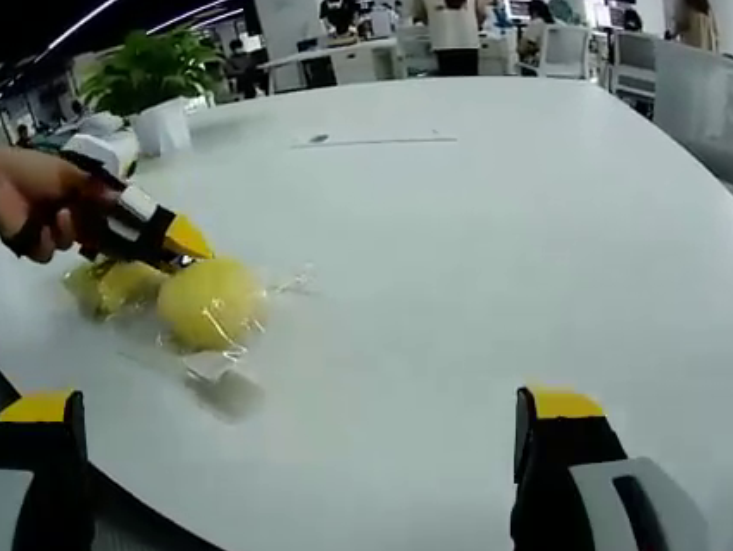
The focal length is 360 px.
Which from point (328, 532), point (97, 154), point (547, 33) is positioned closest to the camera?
point (328, 532)

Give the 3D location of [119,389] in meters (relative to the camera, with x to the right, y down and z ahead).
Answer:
(-0.182, 0.094, 0.222)

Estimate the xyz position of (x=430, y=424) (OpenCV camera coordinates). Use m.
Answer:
(0.038, 0.083, 0.192)

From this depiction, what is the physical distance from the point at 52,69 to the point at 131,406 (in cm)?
692.6

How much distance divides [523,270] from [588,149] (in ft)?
1.066

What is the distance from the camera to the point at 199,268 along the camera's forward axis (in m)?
0.266

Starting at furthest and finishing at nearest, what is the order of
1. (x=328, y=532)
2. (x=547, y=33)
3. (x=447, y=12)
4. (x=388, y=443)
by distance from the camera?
(x=447, y=12)
(x=547, y=33)
(x=388, y=443)
(x=328, y=532)

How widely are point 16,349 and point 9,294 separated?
7.13 inches

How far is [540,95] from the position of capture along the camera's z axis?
0.729m

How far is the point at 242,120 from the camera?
2.994 ft

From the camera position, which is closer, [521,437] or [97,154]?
[521,437]

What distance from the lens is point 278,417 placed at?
204 millimetres

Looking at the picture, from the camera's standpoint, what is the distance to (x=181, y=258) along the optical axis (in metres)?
0.294

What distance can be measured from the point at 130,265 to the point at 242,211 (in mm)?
165

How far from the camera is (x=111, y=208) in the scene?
0.246 metres

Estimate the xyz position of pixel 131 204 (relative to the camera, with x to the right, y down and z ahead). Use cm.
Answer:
(-19.5, -5.7, 25.4)

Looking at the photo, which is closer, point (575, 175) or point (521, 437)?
point (521, 437)

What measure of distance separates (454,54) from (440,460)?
2696mm

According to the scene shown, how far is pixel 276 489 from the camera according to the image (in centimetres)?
16.7

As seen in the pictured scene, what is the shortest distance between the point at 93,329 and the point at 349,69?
313.3 centimetres

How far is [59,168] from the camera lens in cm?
21.3

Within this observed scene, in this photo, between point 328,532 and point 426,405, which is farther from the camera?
point 426,405

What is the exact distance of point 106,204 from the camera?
0.799ft
